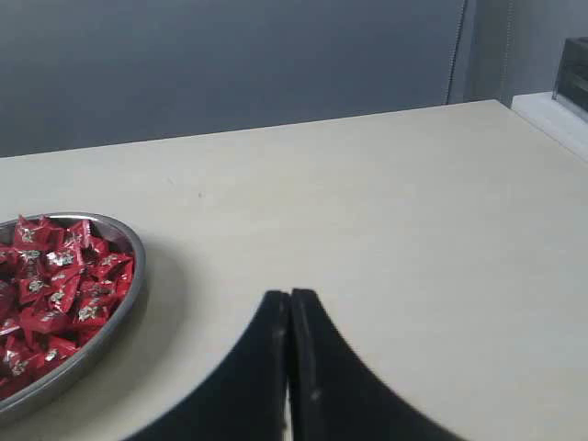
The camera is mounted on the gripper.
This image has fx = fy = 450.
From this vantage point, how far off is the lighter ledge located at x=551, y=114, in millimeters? 598 millimeters
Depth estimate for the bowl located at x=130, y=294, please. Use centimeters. 34.2 centimeters
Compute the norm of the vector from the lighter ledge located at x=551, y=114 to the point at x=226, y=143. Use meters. 0.435 meters
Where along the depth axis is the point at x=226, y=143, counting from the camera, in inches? 25.0 inches
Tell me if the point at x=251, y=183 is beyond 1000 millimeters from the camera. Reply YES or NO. NO
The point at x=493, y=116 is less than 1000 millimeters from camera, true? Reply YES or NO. YES
